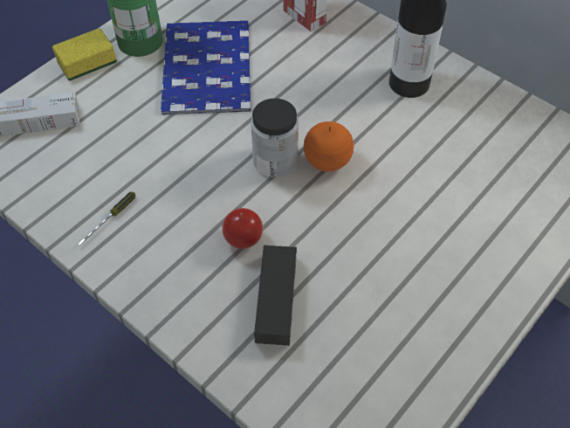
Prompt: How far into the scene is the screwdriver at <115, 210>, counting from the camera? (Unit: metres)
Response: 1.23m

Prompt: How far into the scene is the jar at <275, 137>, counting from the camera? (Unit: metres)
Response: 1.20m

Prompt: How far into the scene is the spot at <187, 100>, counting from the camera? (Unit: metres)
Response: 1.37m

